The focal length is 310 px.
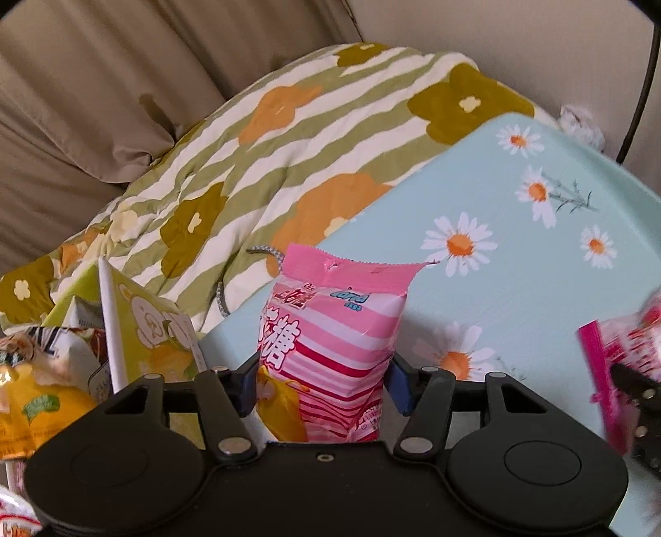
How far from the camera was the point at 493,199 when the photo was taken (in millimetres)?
230

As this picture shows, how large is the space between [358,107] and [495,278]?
62.7cm

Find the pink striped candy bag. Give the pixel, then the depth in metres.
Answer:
[331, 343], 0.112 metres

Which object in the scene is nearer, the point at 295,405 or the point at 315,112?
the point at 295,405

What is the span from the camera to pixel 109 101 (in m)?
0.75

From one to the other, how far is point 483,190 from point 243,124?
0.78 meters

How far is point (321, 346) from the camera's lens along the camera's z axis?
11.3 centimetres

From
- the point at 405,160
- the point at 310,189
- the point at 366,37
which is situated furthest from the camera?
the point at 366,37

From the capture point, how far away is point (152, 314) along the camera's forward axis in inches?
8.39

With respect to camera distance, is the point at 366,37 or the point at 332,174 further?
the point at 366,37

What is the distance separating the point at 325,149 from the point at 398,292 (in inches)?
23.76

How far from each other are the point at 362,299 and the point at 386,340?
18 millimetres

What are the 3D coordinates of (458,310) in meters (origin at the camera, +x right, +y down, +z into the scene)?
(0.093, 0.017, 0.203)

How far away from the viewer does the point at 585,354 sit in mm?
152

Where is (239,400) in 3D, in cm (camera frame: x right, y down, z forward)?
(-3.2, 4.2, 10.7)

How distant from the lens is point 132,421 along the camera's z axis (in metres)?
0.06

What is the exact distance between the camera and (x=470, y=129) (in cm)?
50.2

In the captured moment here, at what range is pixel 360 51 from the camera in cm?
79.8
